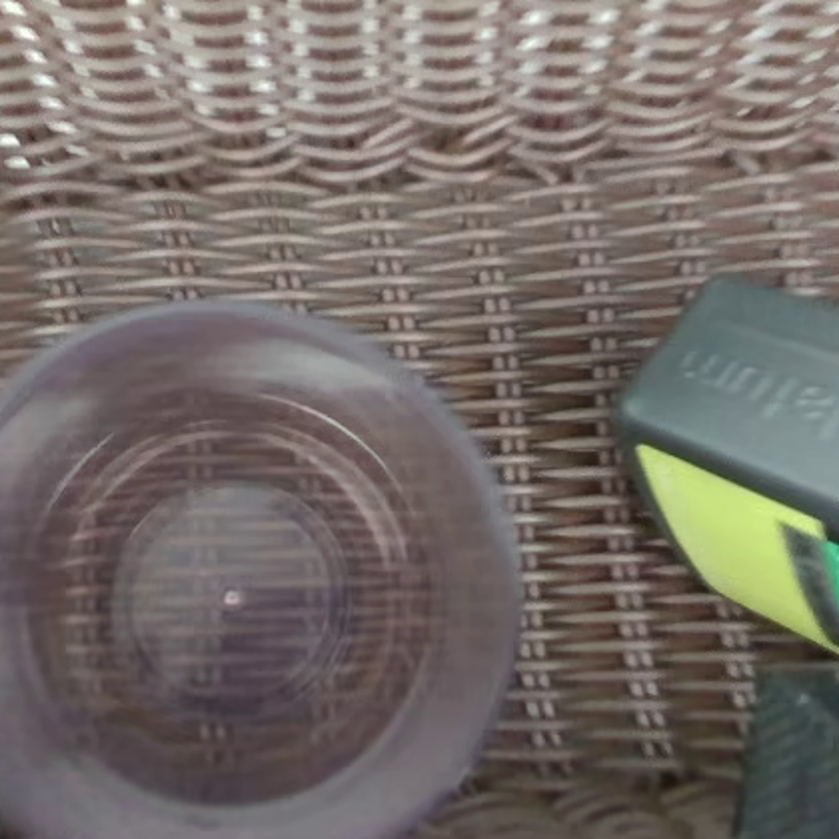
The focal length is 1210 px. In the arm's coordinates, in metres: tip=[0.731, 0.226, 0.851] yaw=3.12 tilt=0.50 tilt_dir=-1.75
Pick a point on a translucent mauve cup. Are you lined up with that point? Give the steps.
Translucent mauve cup: at (212, 588)
Where the gripper would land: (297, 630)
Offset right in the image ≈ -0.016 m
Offset up in the image ≈ 0.009 m
Image right, in the arm's axes = (cos(yaw), sin(yaw)) = (cos(3.12), sin(3.12)) = (-1.000, 0.022)
Image up, in the arm's axes = (-sin(yaw), cos(yaw)) = (-0.022, -1.000)
Move = offset right × image right + offset up × image up = -0.016 × (-1.000, 0.022) + 0.009 × (-0.022, -1.000) = (0.016, -0.009) m
Goal = tip + move = (0.731, 0.226) + (0.016, -0.009) = (0.747, 0.217) m
Distance to move = √(0.016² + (-0.009)²) = 0.018 m
Lined up (within 0.02 m)? 0.018 < 0.02, so yes
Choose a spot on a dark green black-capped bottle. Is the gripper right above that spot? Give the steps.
Dark green black-capped bottle: at (792, 488)
Where the gripper would land: (297, 630)
Offset right in the image ≈ 0.073 m
Offset up in the image ≈ 0.027 m
Image right, in the arm's axes = (cos(yaw), sin(yaw)) = (cos(3.12), sin(3.12)) = (-1.000, 0.022)
Image up, in the arm's axes = (-sin(yaw), cos(yaw)) = (-0.022, -1.000)
Move = offset right × image right + offset up × image up = 0.073 × (-1.000, 0.022) + 0.027 × (-0.022, -1.000) = (-0.074, -0.025) m
Goal = tip + move = (0.731, 0.226) + (-0.074, -0.025) = (0.657, 0.201) m
Distance to move = √((-0.074)² + (-0.025)²) = 0.078 m
Lined up (within 0.02 m)? 0.078 ≥ 0.02, so no
